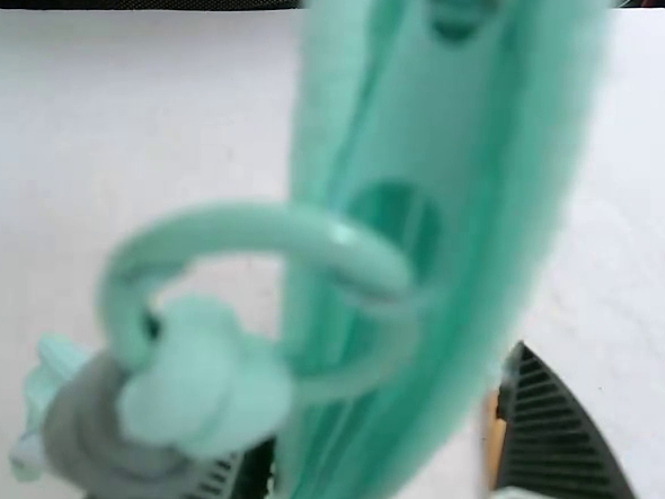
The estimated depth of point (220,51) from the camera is 13.8in.
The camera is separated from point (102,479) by 2.9in.
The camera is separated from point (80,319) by 9.1in.
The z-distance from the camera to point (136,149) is 11.6in.
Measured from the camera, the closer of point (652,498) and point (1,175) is point (652,498).
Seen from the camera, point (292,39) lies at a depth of 14.4in.
